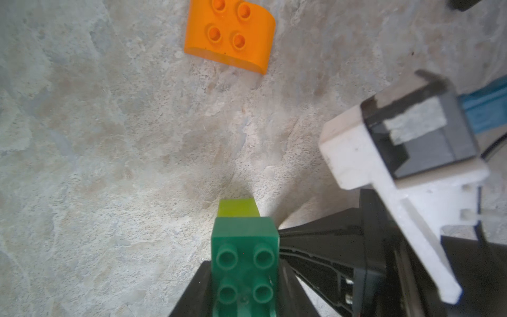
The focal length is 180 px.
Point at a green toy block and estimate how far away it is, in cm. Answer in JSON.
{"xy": [245, 238], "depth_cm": 7.8}
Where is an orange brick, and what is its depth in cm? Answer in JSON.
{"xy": [229, 27], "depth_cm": 11.1}
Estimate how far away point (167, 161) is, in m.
0.142
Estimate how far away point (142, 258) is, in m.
0.158
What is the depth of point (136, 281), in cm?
16.3
